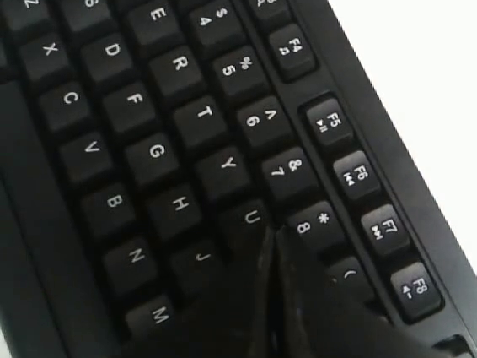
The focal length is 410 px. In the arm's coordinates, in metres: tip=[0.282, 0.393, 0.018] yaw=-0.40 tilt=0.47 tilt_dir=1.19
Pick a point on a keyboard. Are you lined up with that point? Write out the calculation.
Keyboard: at (186, 114)
Going straight down, the gripper lands at: (274, 277)
Error right in the picture: about -0.030 m
Error up in the picture: about 0.049 m
Picture right, in the arm's axes = (cos(yaw), sin(yaw)) = (cos(-0.40), sin(-0.40)) = (0.921, -0.389)
Picture up, in the arm's axes = (-sin(yaw), cos(yaw)) = (0.389, 0.921)
Move = error right * picture right + error up * picture up = -0.030 * (0.921, -0.389) + 0.049 * (0.389, 0.921) = (-0.009, 0.057) m
Target = tip + move = (0.282, 0.393) + (-0.009, 0.057) = (0.273, 0.450) m
Length of the move = sqrt((-0.009)^2 + 0.057^2) = 0.058 m
Lined up (within 0.02 m)? 0.058 >= 0.02, so no
